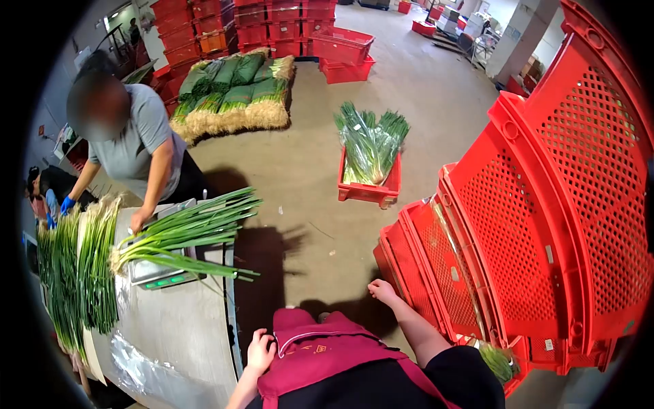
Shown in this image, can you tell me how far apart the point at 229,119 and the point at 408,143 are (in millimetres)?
1864

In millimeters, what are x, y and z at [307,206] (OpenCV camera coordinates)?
(-284, 12, 1608)

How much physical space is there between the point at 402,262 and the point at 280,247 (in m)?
0.85

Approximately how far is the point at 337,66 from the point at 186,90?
1721 mm

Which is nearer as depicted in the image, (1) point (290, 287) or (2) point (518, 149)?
(2) point (518, 149)

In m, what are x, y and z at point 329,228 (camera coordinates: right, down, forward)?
(-0.104, 0.170, 1.533)

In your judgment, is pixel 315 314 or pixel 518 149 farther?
pixel 315 314

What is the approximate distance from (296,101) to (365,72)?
3.232 ft

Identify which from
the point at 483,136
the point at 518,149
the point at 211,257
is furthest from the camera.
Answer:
the point at 211,257

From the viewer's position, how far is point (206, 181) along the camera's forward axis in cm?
95.4

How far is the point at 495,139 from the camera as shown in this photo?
35.2 centimetres

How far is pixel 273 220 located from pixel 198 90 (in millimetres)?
1539

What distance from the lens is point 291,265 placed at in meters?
1.40

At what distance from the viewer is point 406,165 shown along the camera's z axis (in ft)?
6.53

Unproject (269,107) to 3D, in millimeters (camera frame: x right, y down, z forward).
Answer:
(-631, -821, 1558)

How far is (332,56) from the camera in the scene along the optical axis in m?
1.95

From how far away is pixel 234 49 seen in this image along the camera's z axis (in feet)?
6.73

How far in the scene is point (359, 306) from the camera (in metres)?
1.31

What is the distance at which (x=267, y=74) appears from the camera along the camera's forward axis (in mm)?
1800

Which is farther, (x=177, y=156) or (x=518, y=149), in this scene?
(x=177, y=156)

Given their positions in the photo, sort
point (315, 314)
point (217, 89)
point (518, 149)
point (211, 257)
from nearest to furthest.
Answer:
point (518, 149), point (211, 257), point (315, 314), point (217, 89)

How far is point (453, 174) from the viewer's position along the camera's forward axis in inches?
21.05

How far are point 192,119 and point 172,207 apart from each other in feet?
4.56
